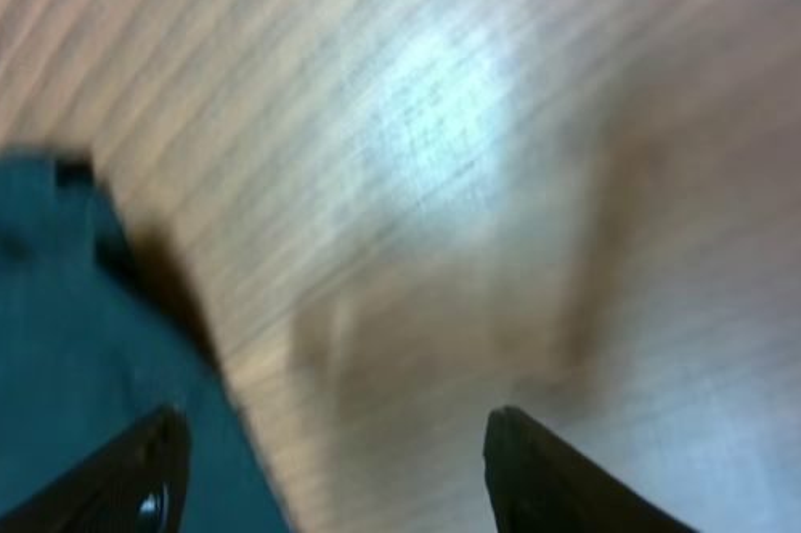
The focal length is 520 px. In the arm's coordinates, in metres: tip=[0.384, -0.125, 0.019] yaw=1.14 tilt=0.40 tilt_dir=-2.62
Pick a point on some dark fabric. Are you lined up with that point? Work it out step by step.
Dark fabric: pixel (4, 357)
Going straight down, the gripper lands at: (375, 368)
Gap right in the picture ≈ -0.119 m
Gap up in the picture ≈ -0.015 m (as if seen from straight overhead; perspective puts the point's pixel above the landing spot)
Picture right, in the arm's axes = (cos(yaw), sin(yaw)) = (cos(1.14), sin(1.14)) = (0.418, 0.909)
Picture up, in the arm's axes = (-sin(yaw), cos(yaw)) = (-0.909, 0.418)
Move = gap right × picture right + gap up × picture up = -0.119 × (0.418, 0.909) + (-0.015) × (-0.909, 0.418) = (-0.036, -0.114) m
New position = tip + move = (0.384, -0.125) + (-0.036, -0.114) = (0.348, -0.239) m
Distance to move = √((-0.036)² + (-0.114)²) = 0.120 m
Lined up (within 0.02 m)? 0.120 ≥ 0.02, so no
